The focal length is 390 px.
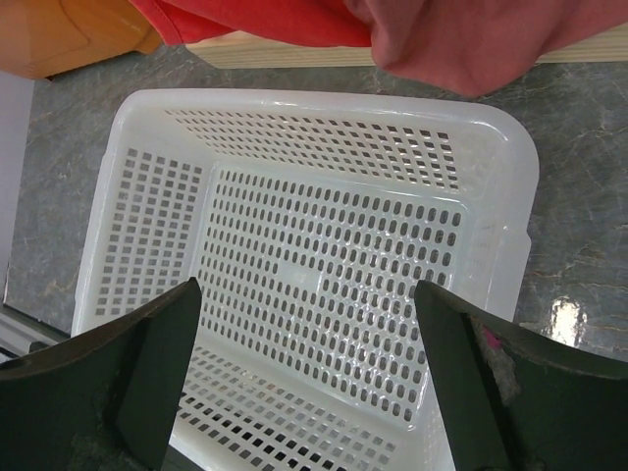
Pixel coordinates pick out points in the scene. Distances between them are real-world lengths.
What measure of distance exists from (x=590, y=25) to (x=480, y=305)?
0.170 meters

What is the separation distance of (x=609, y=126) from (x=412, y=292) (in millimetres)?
177

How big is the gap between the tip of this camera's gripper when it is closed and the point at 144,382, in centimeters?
6.7

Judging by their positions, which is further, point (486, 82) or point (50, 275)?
point (50, 275)

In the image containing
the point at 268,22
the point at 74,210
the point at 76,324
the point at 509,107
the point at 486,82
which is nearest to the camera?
the point at 268,22

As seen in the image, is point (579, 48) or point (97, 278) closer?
point (579, 48)

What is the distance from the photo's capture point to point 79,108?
1.885 ft

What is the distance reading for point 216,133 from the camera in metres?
0.350

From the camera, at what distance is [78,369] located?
0.073m

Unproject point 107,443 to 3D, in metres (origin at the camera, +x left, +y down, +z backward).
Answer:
(0.045, 0.045, -0.082)

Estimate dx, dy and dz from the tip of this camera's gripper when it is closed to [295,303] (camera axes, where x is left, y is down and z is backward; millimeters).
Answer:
(13, 42, -208)

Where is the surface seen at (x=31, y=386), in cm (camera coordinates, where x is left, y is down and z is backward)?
(4.5, 2.4, -6.0)

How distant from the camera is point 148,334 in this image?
10.2 cm

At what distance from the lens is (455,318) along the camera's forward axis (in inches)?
4.31

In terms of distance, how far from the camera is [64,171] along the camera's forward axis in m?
0.584

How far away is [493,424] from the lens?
88mm

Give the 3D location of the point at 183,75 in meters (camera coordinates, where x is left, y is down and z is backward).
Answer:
(0.156, -0.197, -0.464)

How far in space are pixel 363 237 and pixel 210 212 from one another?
7.11 inches

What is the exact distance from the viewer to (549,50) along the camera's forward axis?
234 millimetres

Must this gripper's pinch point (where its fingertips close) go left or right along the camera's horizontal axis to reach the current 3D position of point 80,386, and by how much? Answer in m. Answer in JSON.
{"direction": "left", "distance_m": 0.043}

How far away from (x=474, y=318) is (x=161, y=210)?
35.3 cm

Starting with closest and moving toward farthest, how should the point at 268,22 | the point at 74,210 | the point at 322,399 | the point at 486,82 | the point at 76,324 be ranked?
1. the point at 268,22
2. the point at 486,82
3. the point at 322,399
4. the point at 76,324
5. the point at 74,210

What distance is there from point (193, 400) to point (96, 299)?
0.453ft

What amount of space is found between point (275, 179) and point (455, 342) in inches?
11.54

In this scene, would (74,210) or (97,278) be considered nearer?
(97,278)

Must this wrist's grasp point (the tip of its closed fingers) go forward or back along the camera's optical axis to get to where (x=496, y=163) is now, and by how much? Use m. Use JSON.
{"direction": "forward", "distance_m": 0.054}

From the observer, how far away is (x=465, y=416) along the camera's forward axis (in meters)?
0.104
